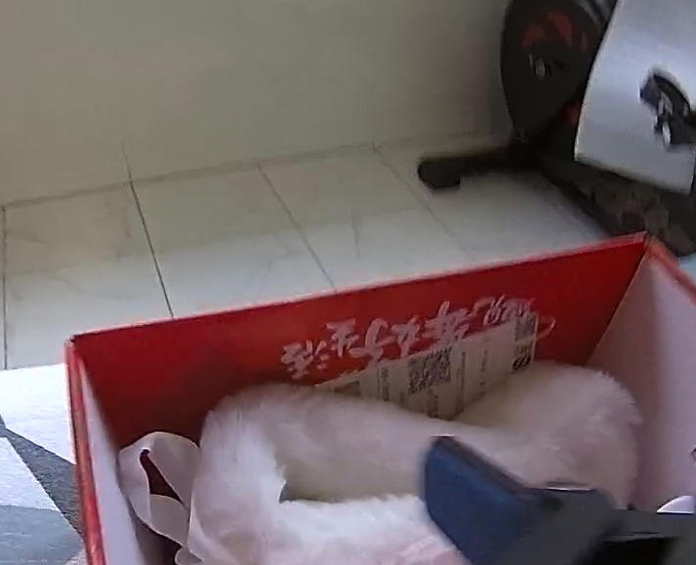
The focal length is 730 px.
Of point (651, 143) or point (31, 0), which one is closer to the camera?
point (651, 143)

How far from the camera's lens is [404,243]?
1.525 m

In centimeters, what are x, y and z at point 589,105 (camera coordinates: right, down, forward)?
(44.4, -31.0, 124.4)

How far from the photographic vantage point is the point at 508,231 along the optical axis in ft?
5.174

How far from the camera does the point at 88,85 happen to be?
1.474 m

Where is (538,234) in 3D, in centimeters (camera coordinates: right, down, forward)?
(42.2, -10.2, 157.3)

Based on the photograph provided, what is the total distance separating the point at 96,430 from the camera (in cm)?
27.1

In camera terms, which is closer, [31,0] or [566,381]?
[566,381]

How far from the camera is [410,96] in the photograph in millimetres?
1802

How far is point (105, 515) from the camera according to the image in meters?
0.238

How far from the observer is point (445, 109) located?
1862mm

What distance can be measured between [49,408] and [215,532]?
198 mm

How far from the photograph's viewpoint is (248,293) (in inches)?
53.63

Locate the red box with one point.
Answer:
(115, 493)

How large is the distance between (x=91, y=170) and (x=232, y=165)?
34.1cm

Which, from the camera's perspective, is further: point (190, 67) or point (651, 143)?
point (190, 67)

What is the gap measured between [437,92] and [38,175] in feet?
3.298

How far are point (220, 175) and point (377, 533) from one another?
149.1 cm
